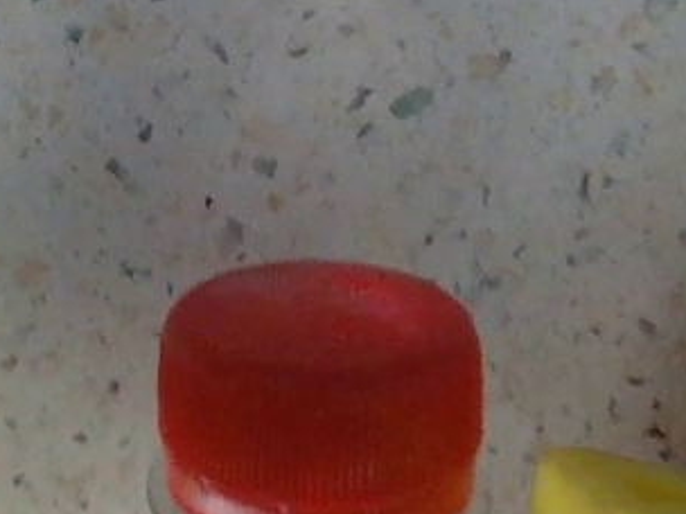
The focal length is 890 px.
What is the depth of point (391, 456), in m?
0.071
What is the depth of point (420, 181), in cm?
11.3
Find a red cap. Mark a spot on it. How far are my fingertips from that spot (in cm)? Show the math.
Where the fingertips would meet: pixel (239, 492), depth ≈ 9.3 cm
Red cap: pixel (321, 382), depth ≈ 7.2 cm
Forward = object depth - fingertip depth = 7.2 - 9.3 = -2.1 cm
Right of the fingertips ≈ 0.6 cm
Down from the fingertips ≈ -1.7 cm
Distance = sqrt(forward^2 + right^2 + down^2) = sqrt((-2.1)^2 + 0.6^2 + (-1.7)^2) = 2.8 cm
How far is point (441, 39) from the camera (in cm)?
10.9
